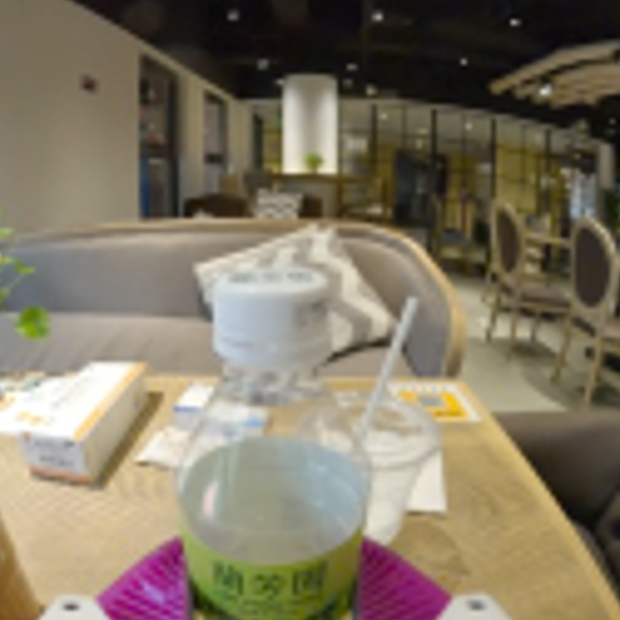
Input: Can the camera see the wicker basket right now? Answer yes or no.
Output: no
Input: how far away is the wooden table near 513,513 from the camera in this shot
In m, please.
Output: about 0.32m
Input: Estimate the distance between the camera and the tissue box. In m, please.
Output: about 0.34m
